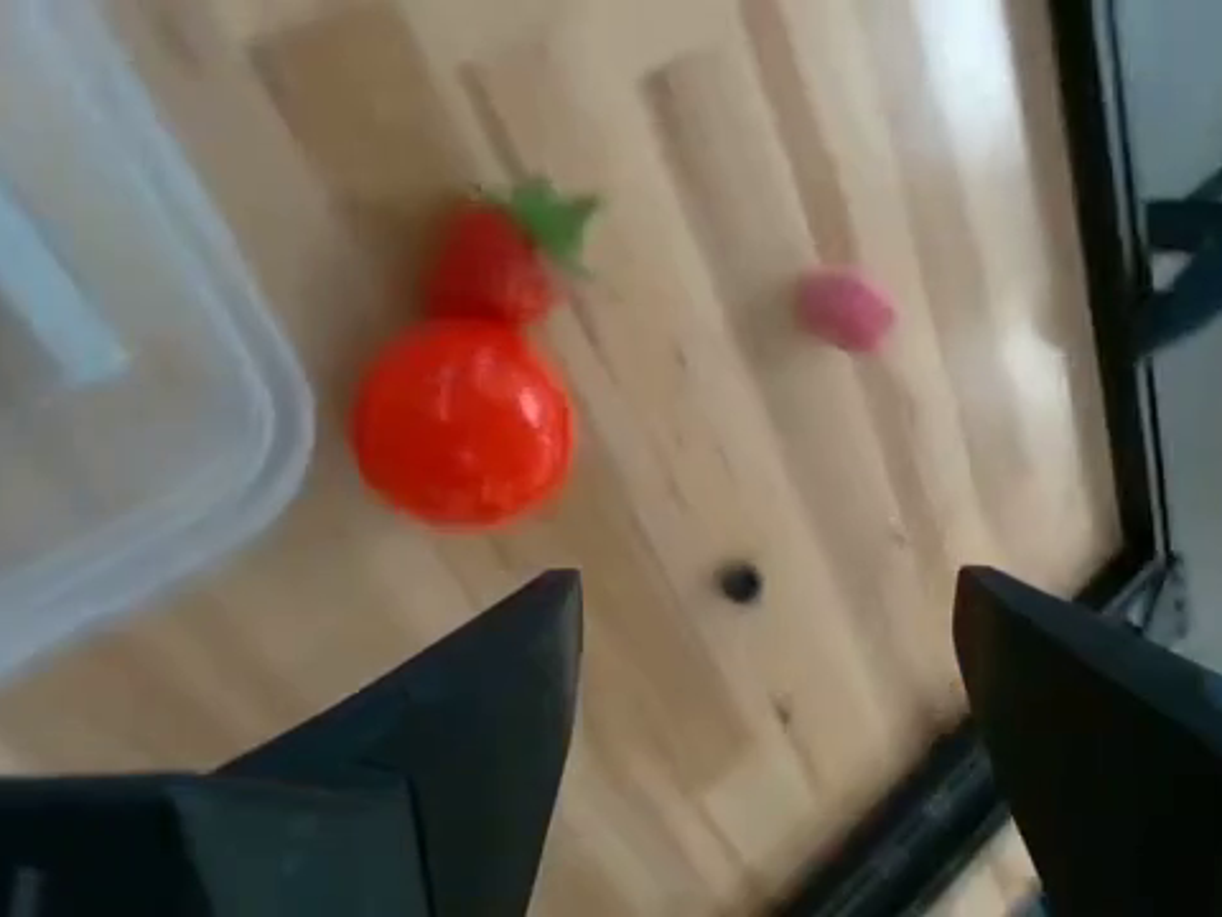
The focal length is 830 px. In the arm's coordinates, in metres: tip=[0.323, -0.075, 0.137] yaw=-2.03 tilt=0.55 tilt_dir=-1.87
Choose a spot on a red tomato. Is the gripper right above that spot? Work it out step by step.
Red tomato: at (462, 421)
Spot straight below the gripper: (511, 429)
Error right in the image ≈ -0.011 m
Error up in the image ≈ 0.002 m
Image right, in the arm's axes = (cos(yaw), sin(yaw)) = (cos(-2.03), sin(-2.03)) = (-0.443, -0.896)
Image up, in the arm's axes = (-sin(yaw), cos(yaw)) = (0.896, -0.443)
Move = error right · image right + error up · image up = -0.011 · (-0.443, -0.896) + 0.002 · (0.896, -0.443) = (0.007, 0.009) m
Target = tip + move = (0.323, -0.075) + (0.007, 0.009) = (0.330, -0.066) m
Distance to move = √(0.007² + 0.009²) = 0.011 m
Lined up (within 0.02 m)? 0.011 < 0.02, so yes
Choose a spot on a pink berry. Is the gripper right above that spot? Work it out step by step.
Pink berry: at (843, 314)
Spot straight below the gripper: (511, 429)
Error right in the image ≈ 0.127 m
Error up in the image ≈ 0.019 m
Image right, in the arm's axes = (cos(yaw), sin(yaw)) = (cos(-2.03), sin(-2.03)) = (-0.443, -0.896)
Image up, in the arm's axes = (-sin(yaw), cos(yaw)) = (0.896, -0.443)
Move = error right · image right + error up · image up = 0.127 · (-0.443, -0.896) + 0.019 · (0.896, -0.443) = (-0.039, -0.122) m
Target = tip + move = (0.323, -0.075) + (-0.039, -0.122) = (0.284, -0.197) m
Distance to move = √((-0.039)² + (-0.122)²) = 0.128 m
Lined up (within 0.02 m)? 0.128 ≥ 0.02, so no
